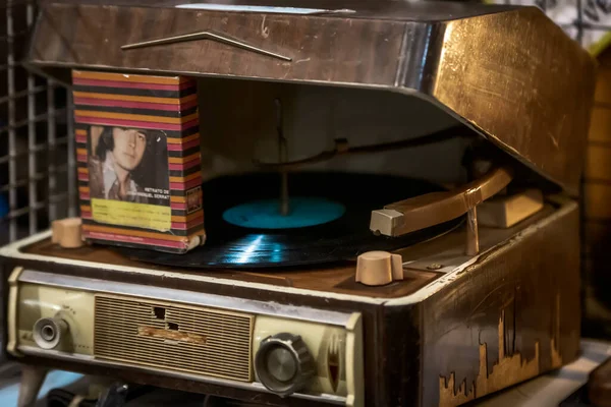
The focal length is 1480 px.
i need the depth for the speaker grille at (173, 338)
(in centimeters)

About 111.7 centimeters.

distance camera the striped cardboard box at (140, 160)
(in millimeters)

About 1146 millimeters.

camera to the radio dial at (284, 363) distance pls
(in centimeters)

About 106.9 centimeters.

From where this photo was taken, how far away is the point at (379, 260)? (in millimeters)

About 1073 millimeters.

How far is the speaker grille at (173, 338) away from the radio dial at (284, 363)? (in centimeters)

About 9.8 centimeters.

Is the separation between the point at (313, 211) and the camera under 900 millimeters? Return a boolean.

False

